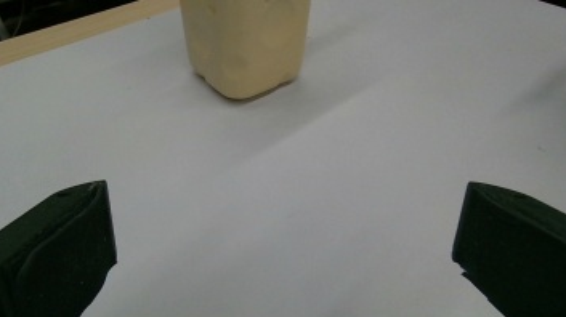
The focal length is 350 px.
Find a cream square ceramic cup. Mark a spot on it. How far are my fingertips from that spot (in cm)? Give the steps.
Where the fingertips would meet: pixel (290, 198), depth ≈ 11.2 cm
Cream square ceramic cup: pixel (246, 34), depth ≈ 23.9 cm
Ahead = object depth − fingertip depth = 23.9 − 11.2 = 12.7 cm
Right of the fingertips ≈ -1.9 cm
Down from the fingertips ≈ -11.1 cm
Straight-line distance = √(ahead² + right² + down²) = √(12.7² + (-1.9)² + (-11.1)²) = 17.0 cm
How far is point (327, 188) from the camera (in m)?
0.234
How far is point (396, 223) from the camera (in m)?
0.217
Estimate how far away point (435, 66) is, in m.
0.334
